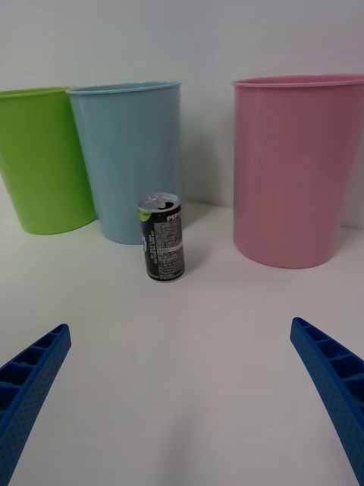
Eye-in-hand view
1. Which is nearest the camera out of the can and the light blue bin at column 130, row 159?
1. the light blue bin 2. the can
2
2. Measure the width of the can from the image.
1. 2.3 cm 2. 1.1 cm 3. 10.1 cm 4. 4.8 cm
4
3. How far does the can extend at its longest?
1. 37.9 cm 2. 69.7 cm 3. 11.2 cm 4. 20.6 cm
3
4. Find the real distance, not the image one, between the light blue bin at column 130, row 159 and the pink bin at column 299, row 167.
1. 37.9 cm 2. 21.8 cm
2
